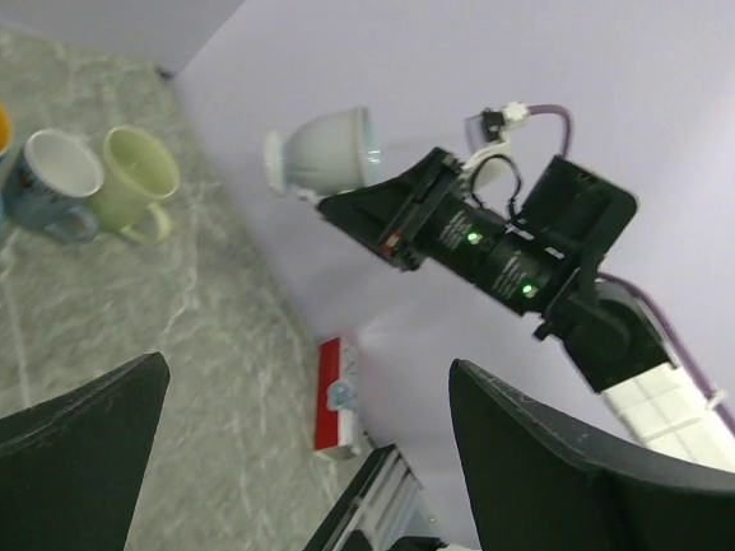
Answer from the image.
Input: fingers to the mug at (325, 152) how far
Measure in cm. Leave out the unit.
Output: 33.6
